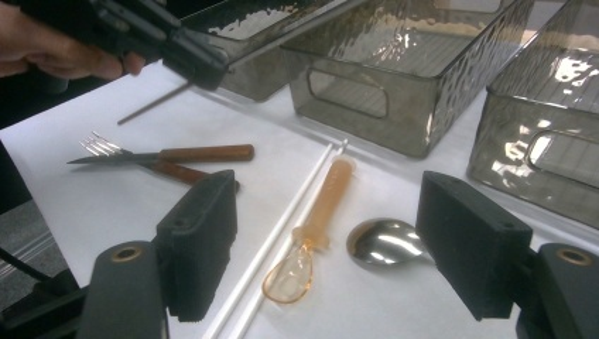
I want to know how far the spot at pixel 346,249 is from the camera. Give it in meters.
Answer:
0.209
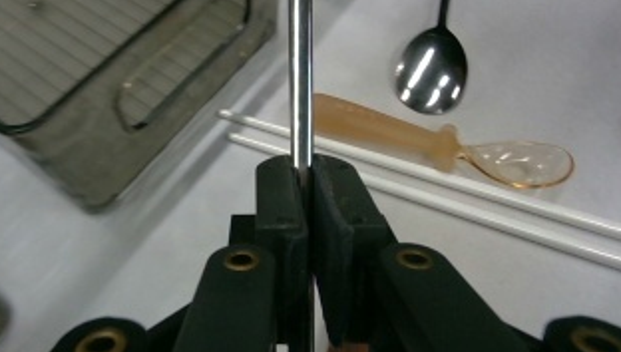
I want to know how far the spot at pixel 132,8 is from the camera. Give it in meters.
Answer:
0.247
